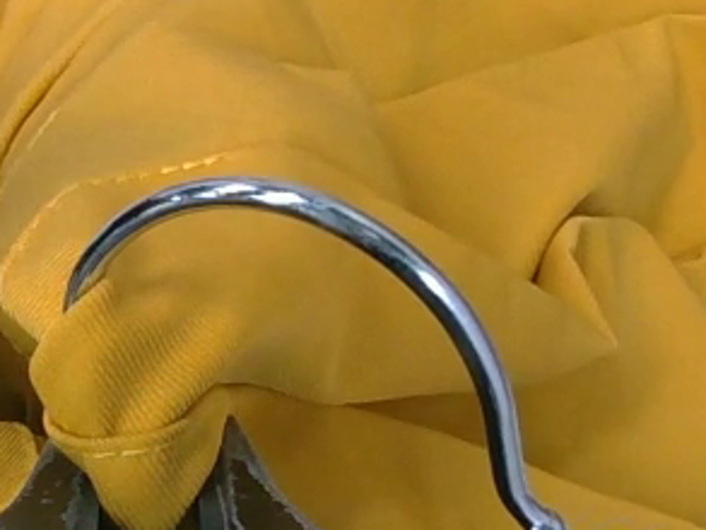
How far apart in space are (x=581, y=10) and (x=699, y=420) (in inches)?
4.47

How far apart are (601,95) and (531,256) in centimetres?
4.9

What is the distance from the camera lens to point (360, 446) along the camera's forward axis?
206 millimetres

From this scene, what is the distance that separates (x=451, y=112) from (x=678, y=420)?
9.2 centimetres

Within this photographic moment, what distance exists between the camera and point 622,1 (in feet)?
0.98

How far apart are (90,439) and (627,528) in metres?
0.16

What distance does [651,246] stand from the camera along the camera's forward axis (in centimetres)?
27.6

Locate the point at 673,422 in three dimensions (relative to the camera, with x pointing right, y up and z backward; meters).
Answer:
(0.074, -0.037, -0.260)

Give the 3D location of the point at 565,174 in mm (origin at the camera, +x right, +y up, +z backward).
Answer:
(50, 22, -271)

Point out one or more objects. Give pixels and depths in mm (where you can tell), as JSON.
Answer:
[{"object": "hanger", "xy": [437, 299]}, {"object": "skirt", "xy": [497, 22], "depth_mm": 300}]

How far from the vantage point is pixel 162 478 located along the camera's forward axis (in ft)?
0.35

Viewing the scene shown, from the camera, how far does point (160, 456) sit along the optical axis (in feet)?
0.36

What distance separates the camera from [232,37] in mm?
205

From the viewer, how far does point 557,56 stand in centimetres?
28.8

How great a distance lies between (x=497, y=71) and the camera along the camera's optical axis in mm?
282
